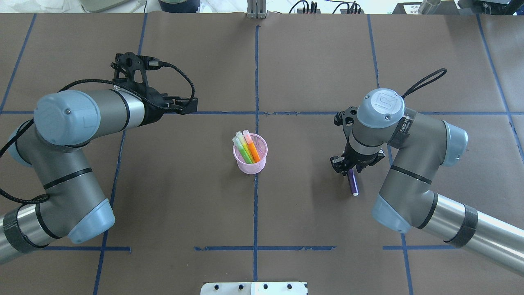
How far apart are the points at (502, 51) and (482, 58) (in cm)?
8.1
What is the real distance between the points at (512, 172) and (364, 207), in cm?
45.8
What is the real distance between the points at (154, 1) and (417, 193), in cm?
121.2
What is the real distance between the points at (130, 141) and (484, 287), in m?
1.041
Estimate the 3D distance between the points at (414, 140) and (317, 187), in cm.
34.6
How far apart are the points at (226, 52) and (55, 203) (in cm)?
69.6
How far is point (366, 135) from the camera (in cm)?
57.2
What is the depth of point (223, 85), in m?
0.934
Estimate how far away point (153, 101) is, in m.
0.540
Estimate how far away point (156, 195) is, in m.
0.801
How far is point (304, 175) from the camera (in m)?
0.827
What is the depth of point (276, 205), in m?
0.798
